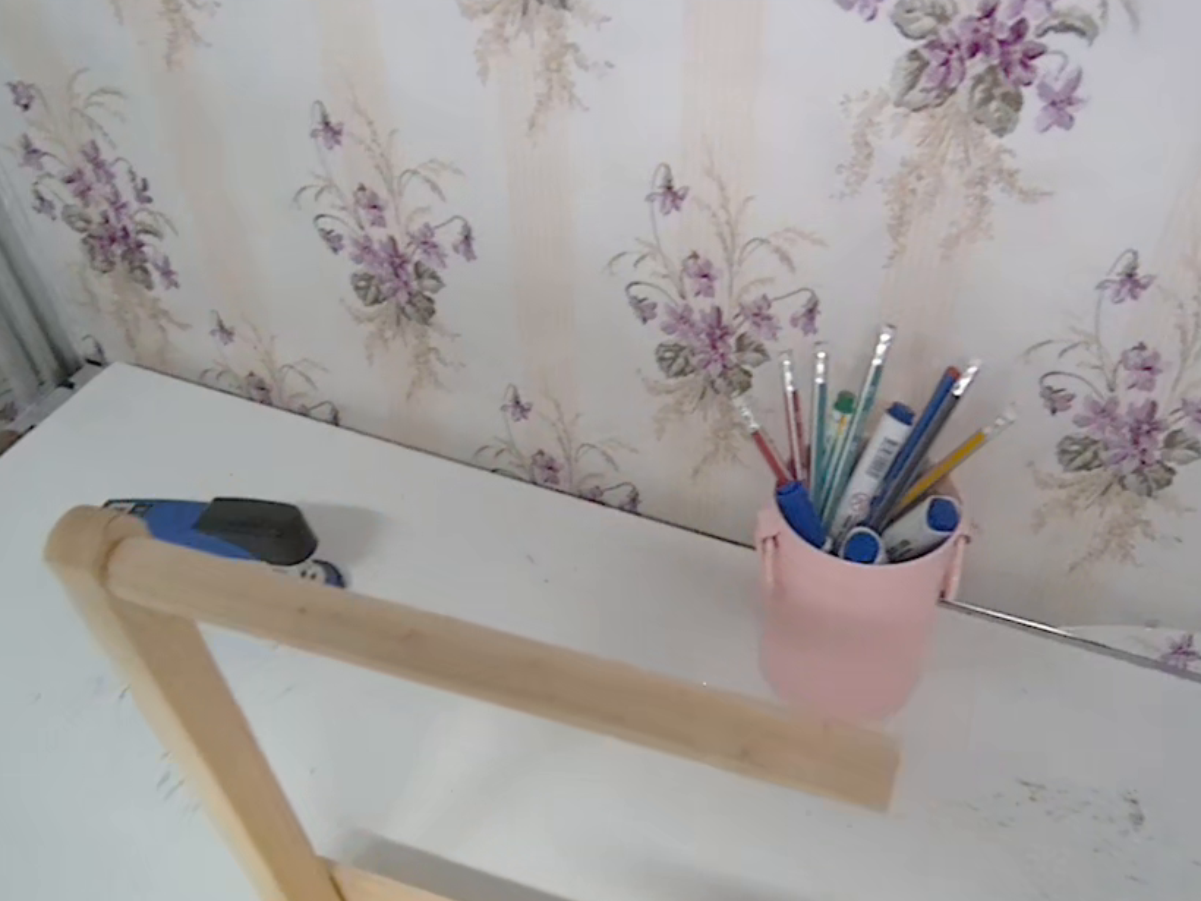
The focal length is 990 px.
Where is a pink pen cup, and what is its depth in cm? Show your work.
Pixel: (847, 614)
Opposite edges: (764, 611), (933, 617)
Apparent span = sqrt((933 - 764)**2 + (617 - 611)**2) = 169 px
Actual span ~ 8.5 cm
Distance = focal length * actual span / apparent span = 990 * 8.5 / 169 = 49.8 cm
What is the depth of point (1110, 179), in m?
0.447
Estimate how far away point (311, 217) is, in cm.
61.9
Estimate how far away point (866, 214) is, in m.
0.497
